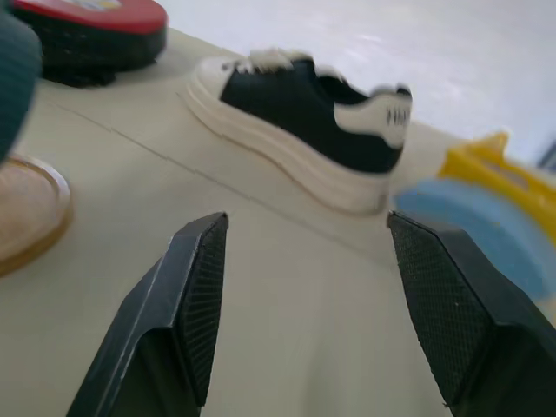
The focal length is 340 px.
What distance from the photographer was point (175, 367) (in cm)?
6.2

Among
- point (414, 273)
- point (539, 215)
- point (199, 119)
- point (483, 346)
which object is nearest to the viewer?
point (483, 346)

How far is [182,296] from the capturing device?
0.203 ft

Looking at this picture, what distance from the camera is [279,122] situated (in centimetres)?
32.8

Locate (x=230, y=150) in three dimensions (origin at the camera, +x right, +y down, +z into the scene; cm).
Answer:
(-4.7, -6.3, 37.8)

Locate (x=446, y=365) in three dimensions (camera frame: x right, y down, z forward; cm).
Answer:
(3.5, 3.1, 6.8)

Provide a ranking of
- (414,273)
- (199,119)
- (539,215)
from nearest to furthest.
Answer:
(414,273) < (539,215) < (199,119)

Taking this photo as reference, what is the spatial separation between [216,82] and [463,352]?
1.194 feet

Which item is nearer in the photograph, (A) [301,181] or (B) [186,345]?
(B) [186,345]

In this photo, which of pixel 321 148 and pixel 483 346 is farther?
pixel 321 148

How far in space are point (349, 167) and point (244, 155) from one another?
0.121m

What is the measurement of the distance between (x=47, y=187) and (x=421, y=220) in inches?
10.38

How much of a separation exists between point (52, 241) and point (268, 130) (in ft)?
0.680

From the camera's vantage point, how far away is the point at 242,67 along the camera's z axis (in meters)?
0.355

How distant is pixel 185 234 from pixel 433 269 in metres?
0.055

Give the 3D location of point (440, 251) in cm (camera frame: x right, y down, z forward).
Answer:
(3.5, 0.9, 7.1)

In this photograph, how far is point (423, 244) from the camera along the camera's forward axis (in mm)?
79

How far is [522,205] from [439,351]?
267 millimetres

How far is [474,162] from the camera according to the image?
0.969 feet

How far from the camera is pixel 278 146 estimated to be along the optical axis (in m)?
0.339

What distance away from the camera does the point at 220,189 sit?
322 millimetres

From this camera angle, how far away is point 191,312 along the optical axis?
2.52 inches

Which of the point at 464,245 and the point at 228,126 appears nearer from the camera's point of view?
the point at 464,245
